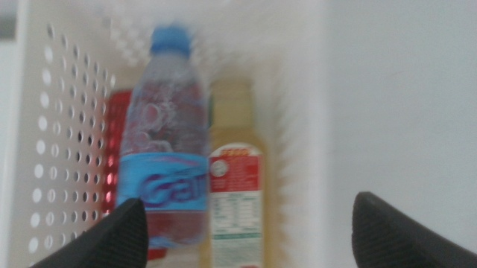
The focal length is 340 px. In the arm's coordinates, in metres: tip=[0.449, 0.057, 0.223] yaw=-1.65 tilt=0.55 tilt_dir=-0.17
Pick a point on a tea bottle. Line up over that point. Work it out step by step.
Tea bottle: at (238, 185)
Going straight down, the gripper lands at: (237, 208)
Error right in the image ≈ 0.002 m
Error up in the image ≈ 0.017 m
Image right, in the arm's axes = (cos(yaw), sin(yaw)) = (cos(-1.65), sin(-1.65)) = (-0.079, -0.997)
Image up, in the arm's axes = (-sin(yaw), cos(yaw)) = (0.997, -0.079)
Move = error right × image right + error up × image up = 0.002 × (-0.079, -0.997) + 0.017 × (0.997, -0.079) = (0.017, -0.003) m
New position = tip + move = (0.449, 0.057) + (0.017, -0.003) = (0.466, 0.054) m
Distance to move = √(0.017² + (-0.003)²) = 0.017 m
Lined up before the move (within 0.02 m)? 0.017 < 0.02, so yes
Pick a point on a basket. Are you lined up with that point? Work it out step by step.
Basket: at (45, 149)
Going straight down, the gripper lands at: (237, 208)
Error right in the image ≈ -0.125 m
Error up in the image ≈ 0.043 m
Image right, in the arm's axes = (cos(yaw), sin(yaw)) = (cos(-1.65), sin(-1.65)) = (-0.079, -0.997)
Image up, in the arm's axes = (-sin(yaw), cos(yaw)) = (0.997, -0.079)
Move = error right × image right + error up × image up = -0.125 × (-0.079, -0.997) + 0.043 × (0.997, -0.079) = (0.053, 0.121) m
New position = tip + move = (0.449, 0.057) + (0.053, 0.121) = (0.502, 0.178) m
Distance to move = √(0.053² + 0.121²) = 0.132 m
Lined up (within 0.02 m)? 0.132 ≥ 0.02, so no
